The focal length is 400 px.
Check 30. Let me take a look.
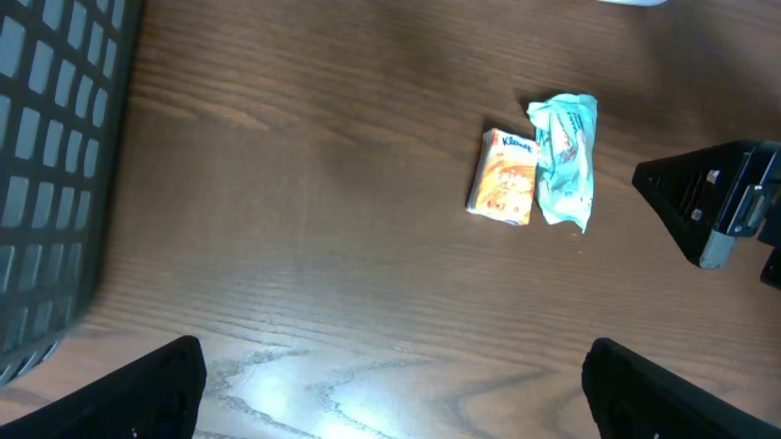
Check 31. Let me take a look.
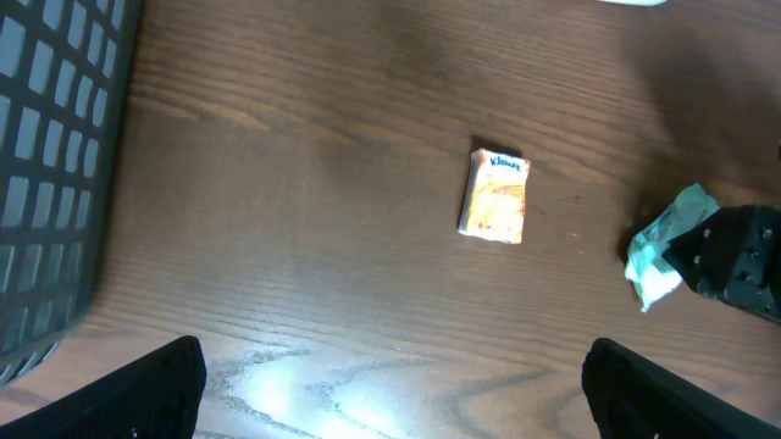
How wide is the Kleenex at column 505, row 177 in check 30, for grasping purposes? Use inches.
~2.0 inches

